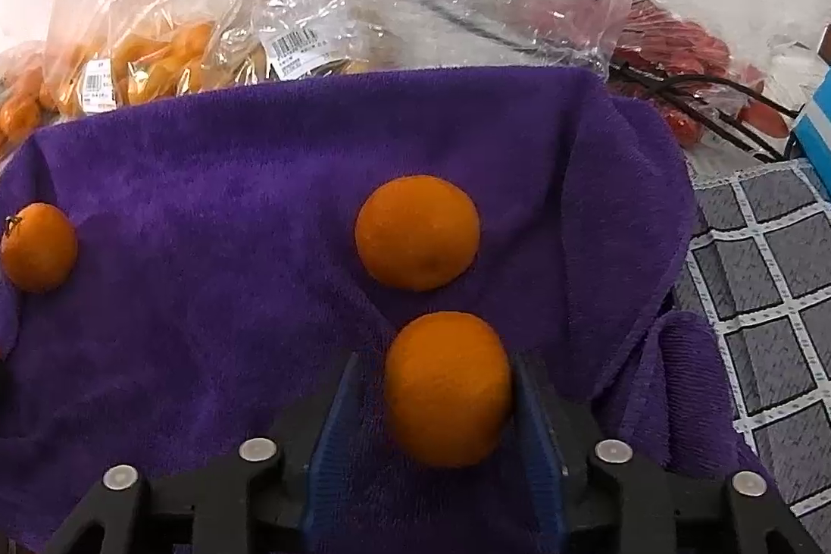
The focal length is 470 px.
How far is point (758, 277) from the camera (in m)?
0.159
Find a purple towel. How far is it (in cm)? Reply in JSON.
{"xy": [205, 304], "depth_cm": 15.9}
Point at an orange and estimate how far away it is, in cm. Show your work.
Pixel: (445, 365)
Opposite edges: (384, 389), (510, 389)
Size in the image = 510 - 384 = 126 px
Actual size: about 3.0 cm
Depth = focal length * actual size / size in the image = 470 * 3.0 / 126 = 11.2 cm
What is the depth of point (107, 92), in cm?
24.0
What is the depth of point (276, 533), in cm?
6.1
